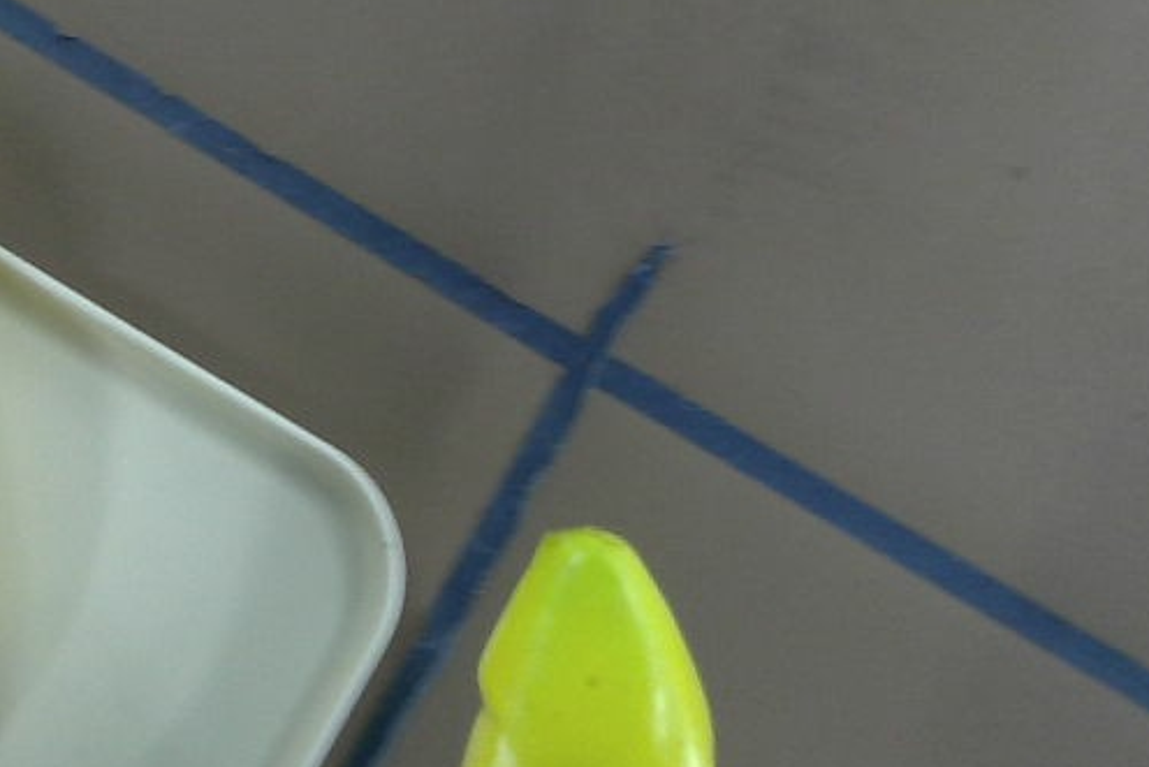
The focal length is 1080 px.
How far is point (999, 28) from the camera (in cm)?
30.8
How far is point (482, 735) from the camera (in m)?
0.159
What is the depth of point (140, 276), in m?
0.284
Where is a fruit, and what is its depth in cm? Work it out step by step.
Pixel: (589, 761)
Endpoints: (482, 709), (707, 709)
Size in pixels = 707 - 482 = 225 px
Physical size ≈ 3.3 cm
Depth = focal length · physical size / size in pixels = 1080 · 3.3 / 225 = 15.8 cm
